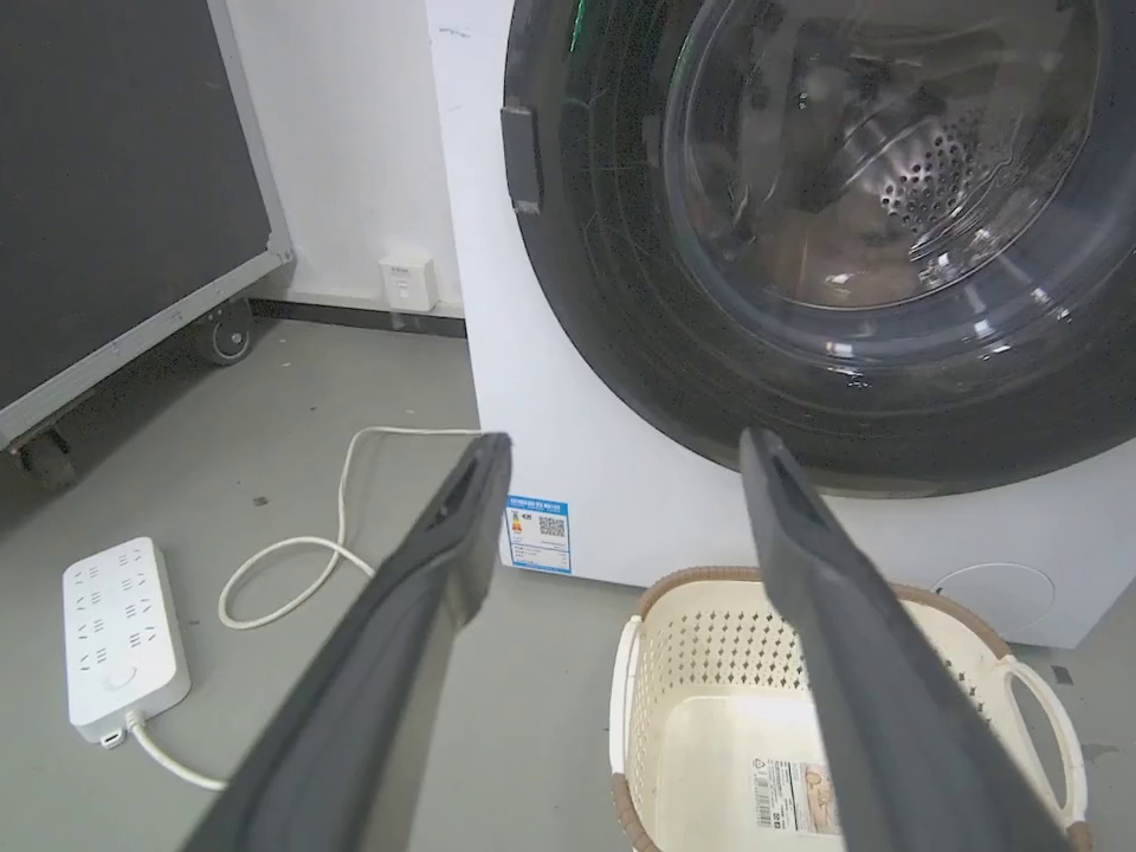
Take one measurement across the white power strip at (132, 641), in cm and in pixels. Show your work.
Physical span ≈ 10.9 cm
Edges: (66, 656), (177, 631)
Apparent span = √((177 - 66)² + (656 - 631)²) = 114 px
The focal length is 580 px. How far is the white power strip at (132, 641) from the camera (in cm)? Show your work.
Distance = focal length × physical span / apparent span = 580 × 10.9 / 114 = 55.5 cm
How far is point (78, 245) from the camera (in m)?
0.711
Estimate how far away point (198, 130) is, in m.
0.871
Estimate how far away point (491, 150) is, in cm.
39.0
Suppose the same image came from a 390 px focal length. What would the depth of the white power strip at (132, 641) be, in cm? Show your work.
Distance = focal length × physical span / apparent span = 390 × 10.9 / 114 = 37.3 cm
